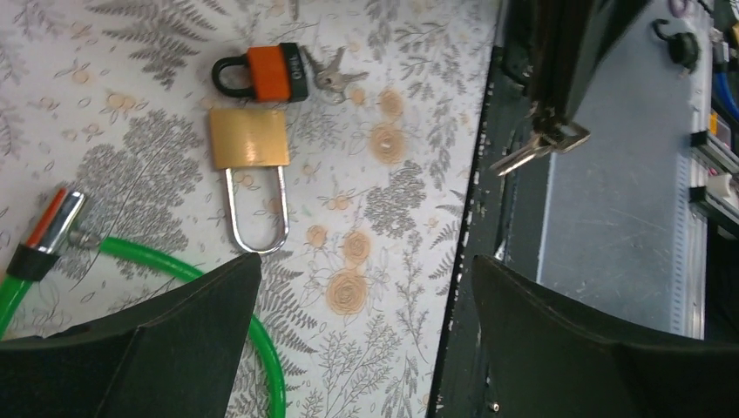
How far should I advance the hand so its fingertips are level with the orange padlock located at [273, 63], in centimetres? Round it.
roughly 20 cm

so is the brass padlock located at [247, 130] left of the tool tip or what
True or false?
true

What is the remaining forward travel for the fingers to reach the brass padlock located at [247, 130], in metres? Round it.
roughly 0.15 m

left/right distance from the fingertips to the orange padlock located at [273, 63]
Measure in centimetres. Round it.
left: 8 cm

